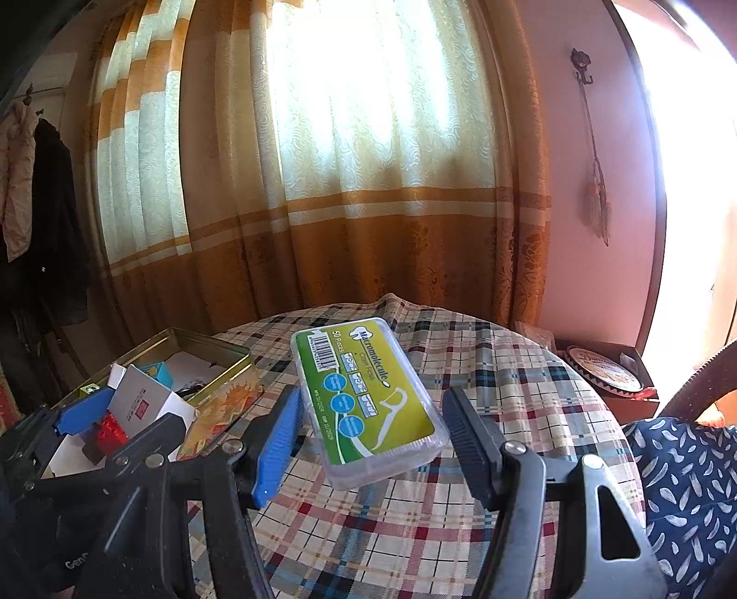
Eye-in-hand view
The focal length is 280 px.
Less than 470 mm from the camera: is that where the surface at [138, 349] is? yes
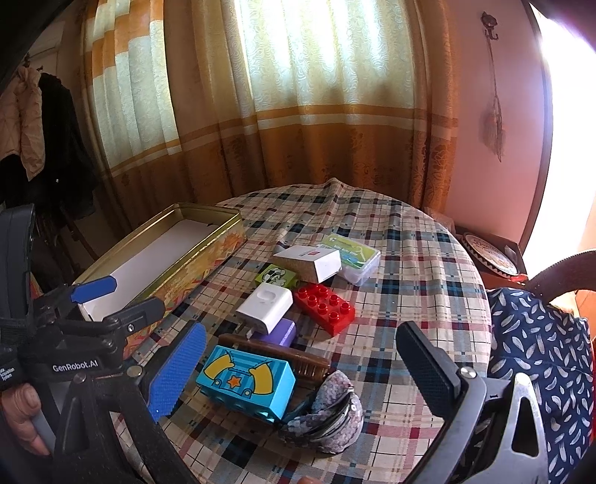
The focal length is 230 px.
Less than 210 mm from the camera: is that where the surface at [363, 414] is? yes
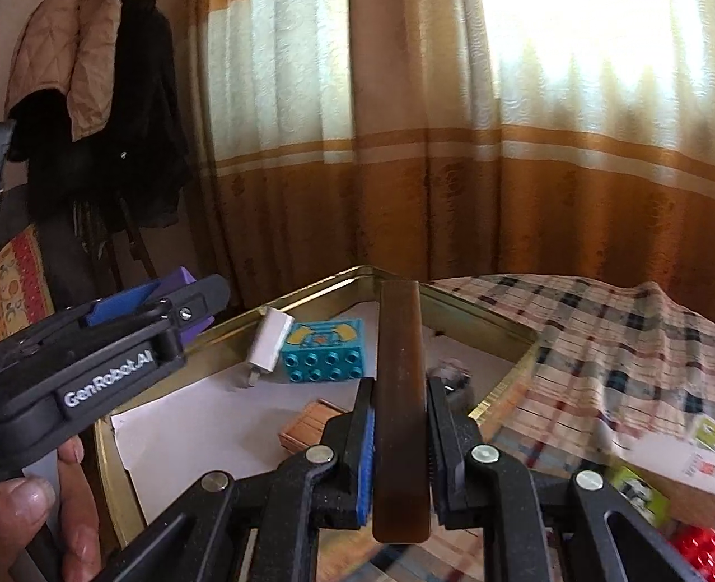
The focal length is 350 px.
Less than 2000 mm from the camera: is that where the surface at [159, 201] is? yes
